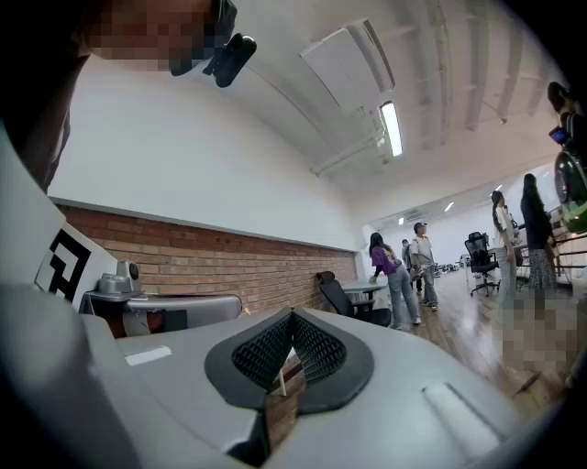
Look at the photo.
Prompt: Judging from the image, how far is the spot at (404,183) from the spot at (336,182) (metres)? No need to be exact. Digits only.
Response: 1.6

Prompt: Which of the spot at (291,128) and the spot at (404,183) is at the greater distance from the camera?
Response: spot at (404,183)

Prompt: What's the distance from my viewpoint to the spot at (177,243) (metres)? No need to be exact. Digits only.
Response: 0.7

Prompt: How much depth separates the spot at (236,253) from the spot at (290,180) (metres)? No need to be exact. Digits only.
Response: 0.6

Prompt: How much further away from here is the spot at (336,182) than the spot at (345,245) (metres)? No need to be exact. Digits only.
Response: 0.6

